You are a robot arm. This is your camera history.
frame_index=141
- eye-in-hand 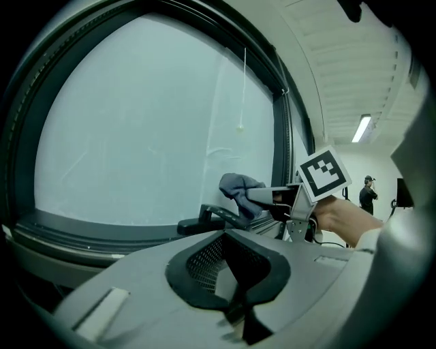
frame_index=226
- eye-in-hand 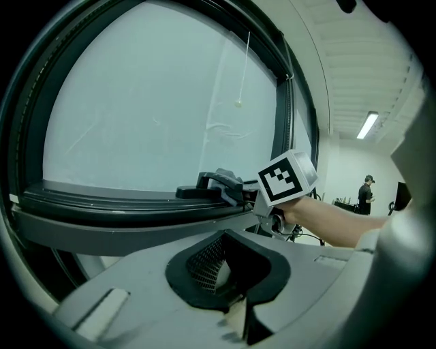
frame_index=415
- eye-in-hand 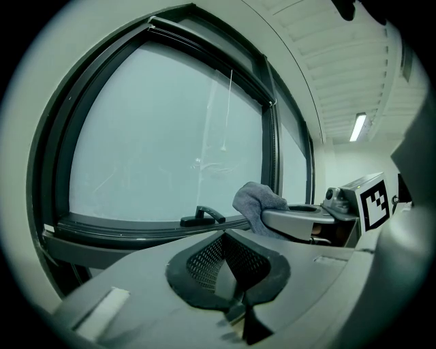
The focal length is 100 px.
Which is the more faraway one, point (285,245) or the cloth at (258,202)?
the cloth at (258,202)
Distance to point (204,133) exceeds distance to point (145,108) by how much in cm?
~12.2 cm
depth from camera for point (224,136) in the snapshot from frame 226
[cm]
~30.9 cm
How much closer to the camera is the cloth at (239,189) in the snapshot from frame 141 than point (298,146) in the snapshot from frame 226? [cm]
56.3 cm
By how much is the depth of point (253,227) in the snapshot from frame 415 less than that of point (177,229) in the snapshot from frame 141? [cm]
3.3 cm
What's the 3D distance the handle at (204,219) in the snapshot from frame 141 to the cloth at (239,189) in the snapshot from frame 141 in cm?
~10.4 cm
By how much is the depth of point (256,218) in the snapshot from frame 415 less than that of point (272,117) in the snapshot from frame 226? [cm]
31.6 cm
